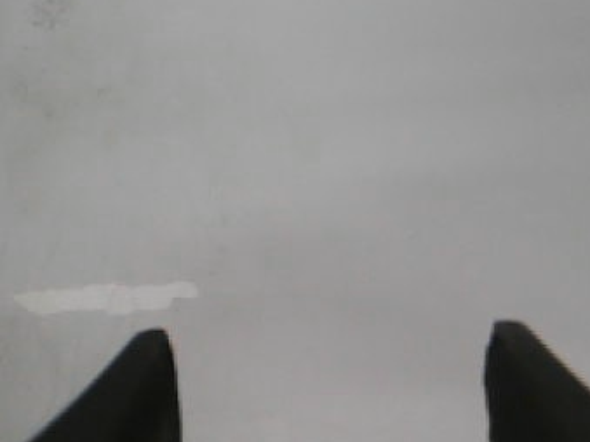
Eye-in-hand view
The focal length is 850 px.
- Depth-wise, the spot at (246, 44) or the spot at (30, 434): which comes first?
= spot at (246, 44)
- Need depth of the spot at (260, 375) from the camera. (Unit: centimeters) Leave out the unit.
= 25.8
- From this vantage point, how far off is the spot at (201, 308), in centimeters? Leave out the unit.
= 26.4
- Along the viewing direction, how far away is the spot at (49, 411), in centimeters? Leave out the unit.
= 29.0
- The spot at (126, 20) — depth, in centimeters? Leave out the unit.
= 26.7
